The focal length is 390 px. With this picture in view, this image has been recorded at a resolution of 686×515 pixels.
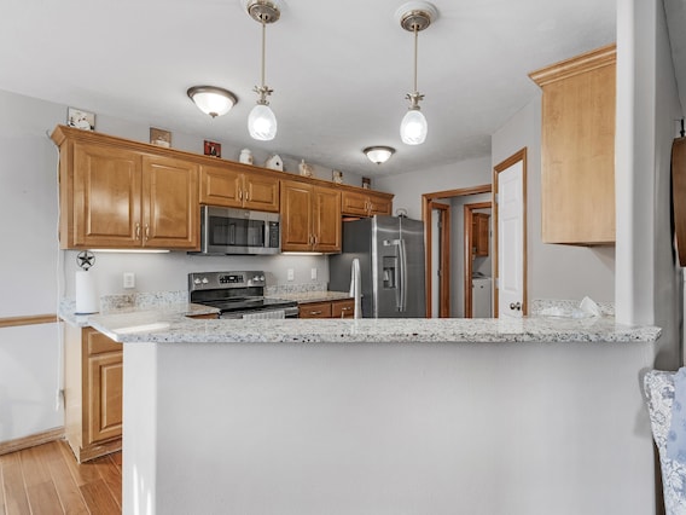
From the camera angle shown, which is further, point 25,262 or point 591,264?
point 25,262

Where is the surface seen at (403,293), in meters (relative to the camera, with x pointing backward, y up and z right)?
(-4.36, -0.40, 0.70)

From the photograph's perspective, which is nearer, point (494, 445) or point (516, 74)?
point (494, 445)

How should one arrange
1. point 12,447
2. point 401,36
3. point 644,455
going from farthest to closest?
point 12,447, point 401,36, point 644,455

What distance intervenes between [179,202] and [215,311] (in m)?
0.94

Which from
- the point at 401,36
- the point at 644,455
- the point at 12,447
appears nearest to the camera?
the point at 644,455

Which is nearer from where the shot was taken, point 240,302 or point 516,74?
point 516,74

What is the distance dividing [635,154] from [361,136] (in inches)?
98.1

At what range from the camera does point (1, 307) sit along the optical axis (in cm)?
273

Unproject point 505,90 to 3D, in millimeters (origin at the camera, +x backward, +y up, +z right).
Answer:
(-2536, 1112, 1083)

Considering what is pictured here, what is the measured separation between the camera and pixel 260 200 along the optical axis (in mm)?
3722

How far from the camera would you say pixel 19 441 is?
2772mm

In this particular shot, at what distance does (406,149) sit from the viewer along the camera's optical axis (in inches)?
154

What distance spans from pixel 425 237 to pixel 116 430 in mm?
3590

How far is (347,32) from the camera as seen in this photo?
1948mm

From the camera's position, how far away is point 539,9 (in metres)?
1.73

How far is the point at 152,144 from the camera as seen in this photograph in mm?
3117

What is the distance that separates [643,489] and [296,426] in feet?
3.85

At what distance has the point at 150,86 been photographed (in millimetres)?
2602

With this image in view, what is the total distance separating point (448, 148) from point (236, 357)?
3.25m

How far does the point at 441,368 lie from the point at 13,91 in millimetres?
3302

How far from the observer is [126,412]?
1601 millimetres

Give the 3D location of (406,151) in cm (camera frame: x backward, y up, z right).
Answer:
(-401, 110, 66)
